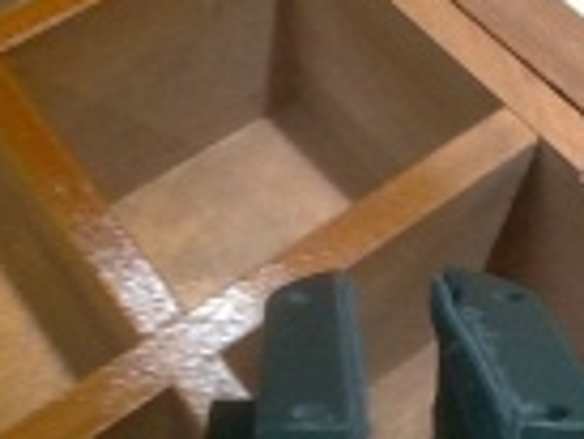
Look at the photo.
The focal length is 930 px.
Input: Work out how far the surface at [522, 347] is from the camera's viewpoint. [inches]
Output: Its depth is about 3.3 in.
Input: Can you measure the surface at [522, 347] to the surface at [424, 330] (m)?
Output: roughly 0.074 m
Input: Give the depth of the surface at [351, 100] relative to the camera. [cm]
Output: Depth: 17.8 cm.
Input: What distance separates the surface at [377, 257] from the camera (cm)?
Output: The surface at [377, 257] sits about 12.6 cm away.
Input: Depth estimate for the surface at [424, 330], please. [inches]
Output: About 6.2 in.
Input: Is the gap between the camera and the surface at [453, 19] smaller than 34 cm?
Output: yes
